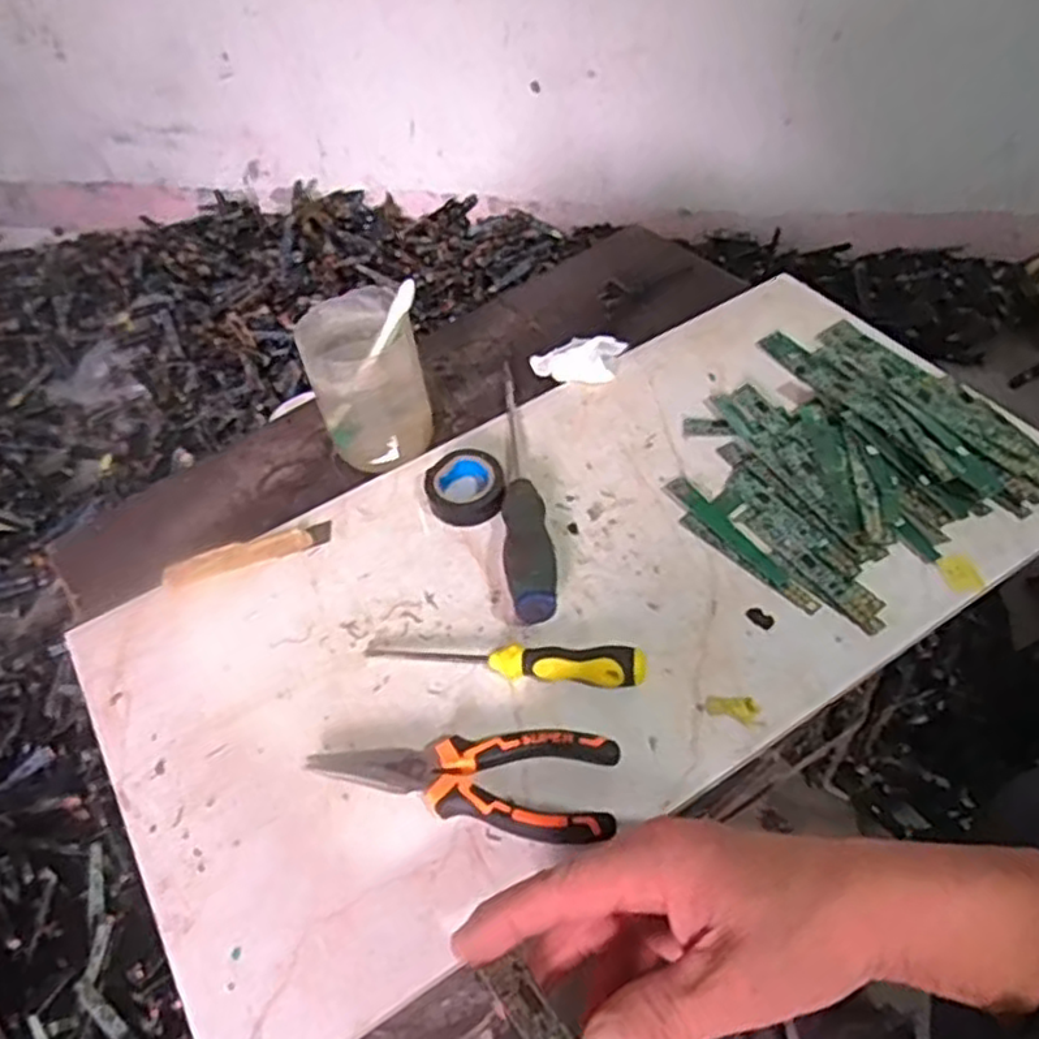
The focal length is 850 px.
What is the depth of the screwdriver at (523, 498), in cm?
56.4
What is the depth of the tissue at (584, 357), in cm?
64.2
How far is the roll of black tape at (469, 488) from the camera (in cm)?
56.8
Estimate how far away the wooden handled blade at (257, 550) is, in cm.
54.8
